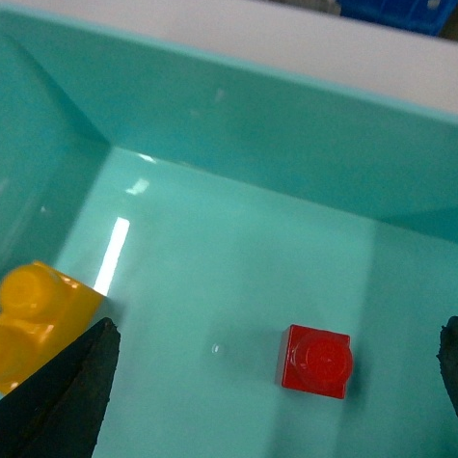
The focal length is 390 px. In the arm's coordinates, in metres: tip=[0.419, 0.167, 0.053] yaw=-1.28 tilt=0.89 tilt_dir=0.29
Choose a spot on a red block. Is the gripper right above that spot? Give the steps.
Red block: pixel (317, 361)
Going straight down, the gripper lands at: (254, 357)
Gap right in the image ≈ 0.027 m
Gap up in the image ≈ -0.005 m
Image right, in the arm's axes = (cos(yaw), sin(yaw)) = (cos(-1.28), sin(-1.28)) = (0.287, -0.958)
Image up, in the arm's axes = (-sin(yaw), cos(yaw)) = (0.958, 0.287)
Move = gap right × image right + gap up × image up = 0.027 × (0.287, -0.958) + (-0.005) × (0.958, 0.287) = (0.003, -0.027) m
New position = tip + move = (0.419, 0.167) + (0.003, -0.027) = (0.422, 0.140) m
Length of the move = √(0.003² + (-0.027)²) = 0.027 m
Lined up (within 0.02 m)? 0.027 ≥ 0.02, so no
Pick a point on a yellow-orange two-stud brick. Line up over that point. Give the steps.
Yellow-orange two-stud brick: pixel (16, 322)
Going straight down, the gripper lands at: (254, 357)
Gap right in the image ≈ -0.118 m
Gap up in the image ≈ 0.011 m
Image right, in the arm's axes = (cos(yaw), sin(yaw)) = (cos(-1.28), sin(-1.28)) = (0.287, -0.958)
Image up, in the arm's axes = (-sin(yaw), cos(yaw)) = (0.958, 0.287)
Move = gap right × image right + gap up × image up = -0.118 × (0.287, -0.958) + 0.011 × (0.958, 0.287) = (-0.023, 0.116) m
New position = tip + move = (0.419, 0.167) + (-0.023, 0.116) = (0.396, 0.283) m
Length of the move = √((-0.023)² + 0.116²) = 0.118 m
Lined up already (within 0.02 m)? 0.118 ≥ 0.02, so no
